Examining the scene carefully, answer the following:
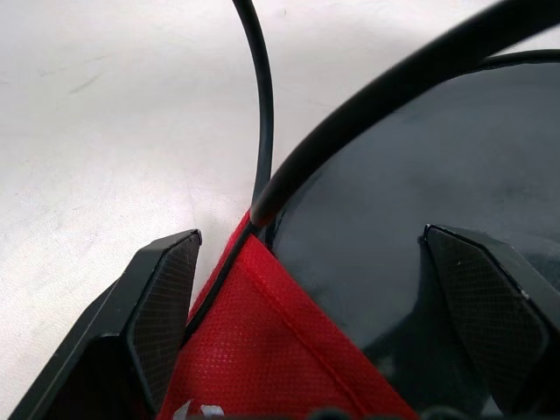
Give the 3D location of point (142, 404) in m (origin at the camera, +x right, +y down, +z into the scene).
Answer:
(-0.025, 0.037, 0.064)

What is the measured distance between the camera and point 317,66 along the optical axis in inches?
6.75

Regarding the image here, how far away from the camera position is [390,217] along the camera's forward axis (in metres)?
0.110

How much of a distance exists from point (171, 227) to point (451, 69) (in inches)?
4.07

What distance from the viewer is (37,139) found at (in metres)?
0.160

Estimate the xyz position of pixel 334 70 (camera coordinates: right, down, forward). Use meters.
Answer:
(0.030, -0.069, 0.170)

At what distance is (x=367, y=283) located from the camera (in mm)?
100

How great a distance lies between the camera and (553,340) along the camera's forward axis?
0.056m

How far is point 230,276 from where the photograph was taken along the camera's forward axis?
0.099 meters

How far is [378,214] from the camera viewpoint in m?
0.110

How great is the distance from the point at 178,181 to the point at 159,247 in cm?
6.4

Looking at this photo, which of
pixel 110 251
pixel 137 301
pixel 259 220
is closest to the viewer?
pixel 137 301

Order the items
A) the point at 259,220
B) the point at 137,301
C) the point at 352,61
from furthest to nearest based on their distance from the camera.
1. the point at 352,61
2. the point at 259,220
3. the point at 137,301

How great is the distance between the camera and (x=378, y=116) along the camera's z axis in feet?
0.199

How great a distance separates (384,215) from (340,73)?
90 millimetres

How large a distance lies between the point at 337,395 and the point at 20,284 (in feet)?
0.364

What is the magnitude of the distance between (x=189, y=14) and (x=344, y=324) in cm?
20.0

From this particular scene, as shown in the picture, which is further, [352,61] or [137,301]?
[352,61]

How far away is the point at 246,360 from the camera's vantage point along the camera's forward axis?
87mm

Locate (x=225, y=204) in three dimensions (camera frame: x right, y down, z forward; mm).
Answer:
(-19, -2, 130)

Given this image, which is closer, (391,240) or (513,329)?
(513,329)

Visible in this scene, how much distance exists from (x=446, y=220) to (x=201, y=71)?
0.446 ft
